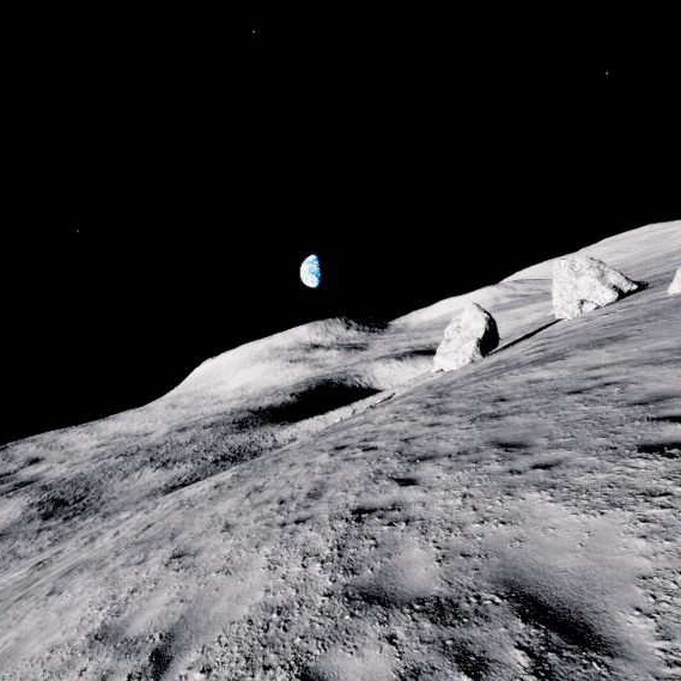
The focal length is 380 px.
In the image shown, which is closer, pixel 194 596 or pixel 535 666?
pixel 535 666

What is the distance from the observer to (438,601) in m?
3.57

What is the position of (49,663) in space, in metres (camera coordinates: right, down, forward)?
(-4.01, 4.47, 5.27)

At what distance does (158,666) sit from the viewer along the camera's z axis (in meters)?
4.14

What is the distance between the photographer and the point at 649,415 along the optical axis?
19.5ft

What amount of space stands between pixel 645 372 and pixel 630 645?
7440 mm

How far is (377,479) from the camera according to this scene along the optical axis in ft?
24.9

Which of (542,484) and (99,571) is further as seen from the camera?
(99,571)

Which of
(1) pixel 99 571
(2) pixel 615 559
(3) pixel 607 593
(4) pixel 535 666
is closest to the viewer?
(4) pixel 535 666

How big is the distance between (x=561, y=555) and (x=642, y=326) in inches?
521

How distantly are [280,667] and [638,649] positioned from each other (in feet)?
9.18

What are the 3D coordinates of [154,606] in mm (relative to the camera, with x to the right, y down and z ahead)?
(-2750, 3955, 5680)

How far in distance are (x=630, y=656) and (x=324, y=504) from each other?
5.37m

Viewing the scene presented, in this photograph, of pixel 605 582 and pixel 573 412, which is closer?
pixel 605 582

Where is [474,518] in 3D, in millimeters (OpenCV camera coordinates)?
(1663, 2224, 4775)

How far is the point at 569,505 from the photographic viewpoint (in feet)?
14.2

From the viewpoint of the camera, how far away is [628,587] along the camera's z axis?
300cm

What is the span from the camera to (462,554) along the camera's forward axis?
13.6 feet

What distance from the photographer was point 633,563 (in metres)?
3.21

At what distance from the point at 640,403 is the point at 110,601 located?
973 centimetres

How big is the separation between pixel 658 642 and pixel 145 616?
6010 mm

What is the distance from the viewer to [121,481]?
74384mm

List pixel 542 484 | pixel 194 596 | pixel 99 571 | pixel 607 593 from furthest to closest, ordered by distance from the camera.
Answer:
pixel 99 571 → pixel 194 596 → pixel 542 484 → pixel 607 593
